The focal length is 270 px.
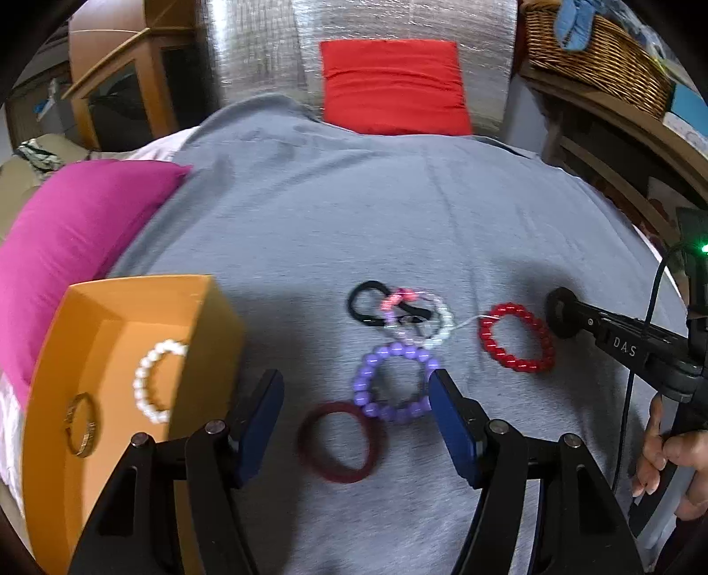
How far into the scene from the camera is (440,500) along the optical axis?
119 mm

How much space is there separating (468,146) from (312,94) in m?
0.555

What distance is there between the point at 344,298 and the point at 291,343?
2.14 inches

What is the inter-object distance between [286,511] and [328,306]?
151 millimetres

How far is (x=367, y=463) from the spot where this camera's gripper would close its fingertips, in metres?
0.060

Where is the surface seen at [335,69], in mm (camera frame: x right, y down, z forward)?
(-50, -660, 557)

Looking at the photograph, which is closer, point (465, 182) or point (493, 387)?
point (493, 387)

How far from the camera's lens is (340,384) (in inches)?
6.80

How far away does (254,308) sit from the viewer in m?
0.215

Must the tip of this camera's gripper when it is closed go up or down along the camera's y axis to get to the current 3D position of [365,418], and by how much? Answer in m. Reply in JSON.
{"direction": "down", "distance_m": 0.036}

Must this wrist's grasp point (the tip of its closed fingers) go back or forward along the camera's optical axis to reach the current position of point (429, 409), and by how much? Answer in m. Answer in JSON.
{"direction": "forward", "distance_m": 0.023}

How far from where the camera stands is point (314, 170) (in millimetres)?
368

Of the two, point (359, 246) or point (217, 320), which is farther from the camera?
point (359, 246)

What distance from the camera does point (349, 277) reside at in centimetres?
22.8

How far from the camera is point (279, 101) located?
1.466ft

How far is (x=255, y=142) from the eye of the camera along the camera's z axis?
0.385 m

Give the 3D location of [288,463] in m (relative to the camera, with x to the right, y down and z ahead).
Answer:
(-0.039, 0.097, 0.140)

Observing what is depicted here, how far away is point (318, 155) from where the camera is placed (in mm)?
400

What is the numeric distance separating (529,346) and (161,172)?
1.550ft

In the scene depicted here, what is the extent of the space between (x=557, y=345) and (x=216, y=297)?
0.252 metres

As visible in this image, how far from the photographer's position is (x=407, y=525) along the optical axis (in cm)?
11.2

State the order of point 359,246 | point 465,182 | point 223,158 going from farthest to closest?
point 223,158, point 465,182, point 359,246

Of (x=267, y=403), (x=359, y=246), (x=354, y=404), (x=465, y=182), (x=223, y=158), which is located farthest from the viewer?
(x=223, y=158)

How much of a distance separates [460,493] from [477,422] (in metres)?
0.088

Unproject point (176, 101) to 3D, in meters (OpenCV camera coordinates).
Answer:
(-0.545, -0.621, 0.528)

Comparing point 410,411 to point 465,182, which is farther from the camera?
point 465,182

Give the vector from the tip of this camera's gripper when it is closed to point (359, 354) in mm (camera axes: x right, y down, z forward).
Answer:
(4, 1, 55)
